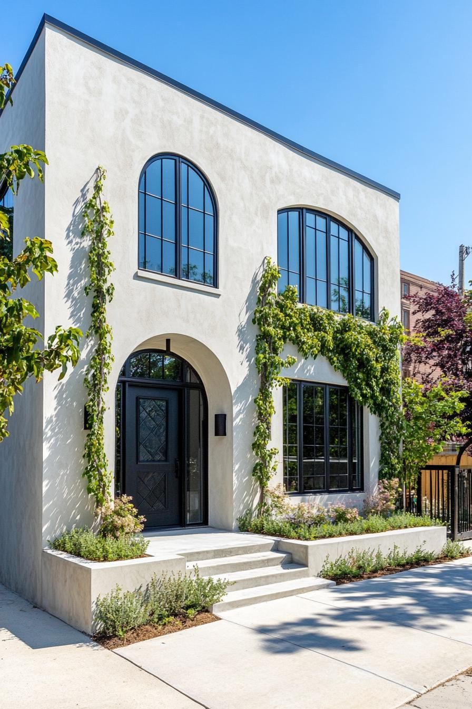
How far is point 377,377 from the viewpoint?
40.0 ft

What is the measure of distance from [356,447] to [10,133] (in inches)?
319

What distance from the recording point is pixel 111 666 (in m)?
5.45

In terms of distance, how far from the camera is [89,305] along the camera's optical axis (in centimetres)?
823

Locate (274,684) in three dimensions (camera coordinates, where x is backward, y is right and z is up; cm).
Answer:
(-495, 30, -259)

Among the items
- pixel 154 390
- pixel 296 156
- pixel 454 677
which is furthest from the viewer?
pixel 296 156

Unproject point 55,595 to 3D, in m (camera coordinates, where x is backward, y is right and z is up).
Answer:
(-7.09, -2.03, -2.70)

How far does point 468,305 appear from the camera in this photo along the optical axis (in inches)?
596

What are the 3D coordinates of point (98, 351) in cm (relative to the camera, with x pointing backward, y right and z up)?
(-809, -176, 4)

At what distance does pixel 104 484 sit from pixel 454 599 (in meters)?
4.48

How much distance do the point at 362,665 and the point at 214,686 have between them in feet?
4.27

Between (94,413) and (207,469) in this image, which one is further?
(207,469)

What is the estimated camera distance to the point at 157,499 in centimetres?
943

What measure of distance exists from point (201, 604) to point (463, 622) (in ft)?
9.16

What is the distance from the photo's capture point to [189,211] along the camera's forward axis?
379 inches

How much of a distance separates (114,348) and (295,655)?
446 cm

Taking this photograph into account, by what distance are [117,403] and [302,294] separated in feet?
13.3

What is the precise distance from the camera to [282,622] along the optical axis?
6559 millimetres

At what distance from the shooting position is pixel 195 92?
9.71 metres

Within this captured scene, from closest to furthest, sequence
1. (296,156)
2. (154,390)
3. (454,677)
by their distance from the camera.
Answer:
(454,677), (154,390), (296,156)

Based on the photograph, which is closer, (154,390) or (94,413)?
(94,413)

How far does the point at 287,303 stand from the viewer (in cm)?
1066

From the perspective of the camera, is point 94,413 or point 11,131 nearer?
point 94,413
